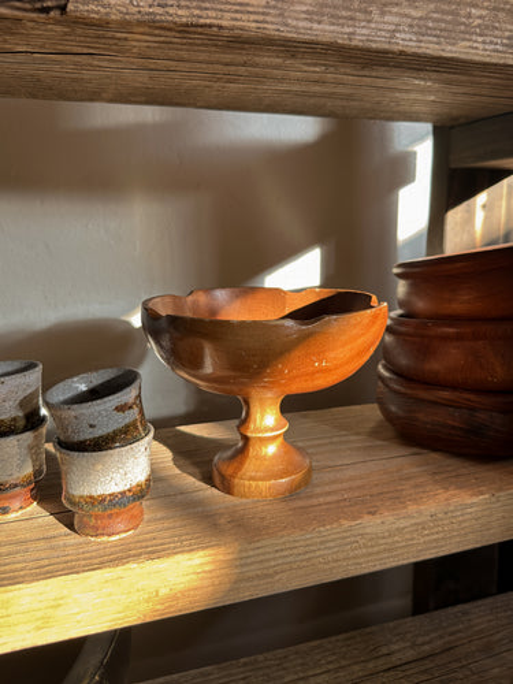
<question>How far should the jaws open to grab the small stoneware cup @ (107, 487)? Report lengths in cm.</question>
<answer>Close to 7.0 centimeters.</answer>
<question>If I'm looking through this camera, how far away is the wooden pedestal bowl @ (263, 364)? Report lengths in cm.</question>
<answer>Close to 52.8 centimeters.</answer>
<question>Would the pedestal bowl stem go between two walls 10 centimeters apart? Return a boolean.</question>
<answer>true</answer>
